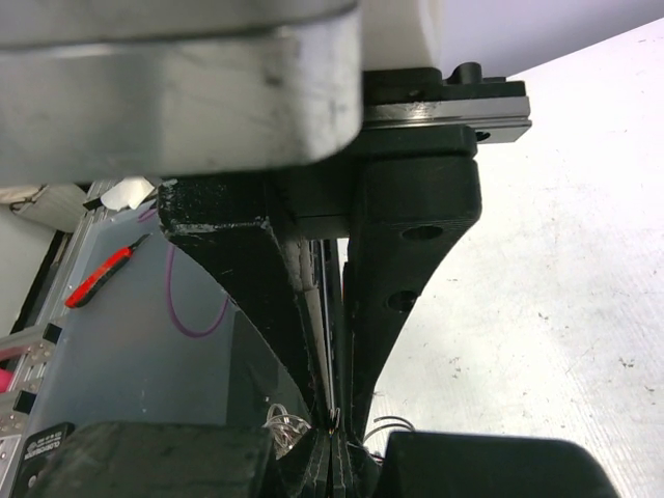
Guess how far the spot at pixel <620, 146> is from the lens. 19.2 inches.
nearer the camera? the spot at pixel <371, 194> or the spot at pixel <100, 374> The spot at pixel <371, 194>.
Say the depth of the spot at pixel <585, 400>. 14.0 inches.
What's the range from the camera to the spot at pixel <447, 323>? 17.7 inches.
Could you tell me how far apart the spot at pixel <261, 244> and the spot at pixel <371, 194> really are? 0.9 inches.
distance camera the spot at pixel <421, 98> 2.8 inches.
